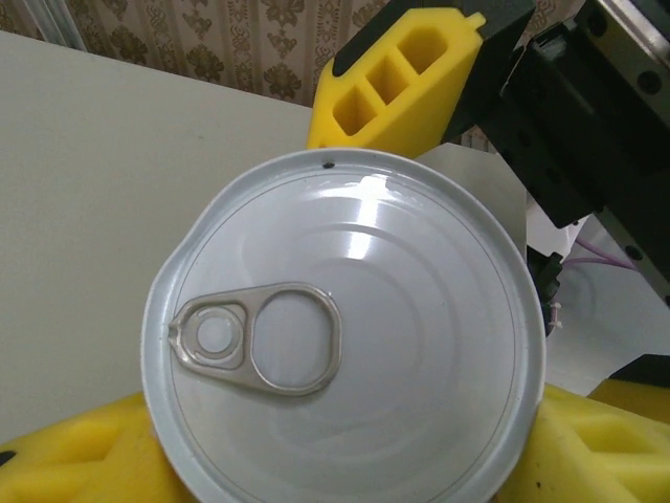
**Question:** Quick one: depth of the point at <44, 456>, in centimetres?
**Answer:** 6 cm.

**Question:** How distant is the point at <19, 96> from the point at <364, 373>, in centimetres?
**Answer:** 22 cm.

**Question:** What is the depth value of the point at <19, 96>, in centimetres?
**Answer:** 19 cm.

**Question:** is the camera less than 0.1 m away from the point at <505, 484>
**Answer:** Yes.

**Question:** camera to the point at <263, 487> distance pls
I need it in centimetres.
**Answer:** 7 cm.

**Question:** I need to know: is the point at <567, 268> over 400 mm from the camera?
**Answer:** Yes.

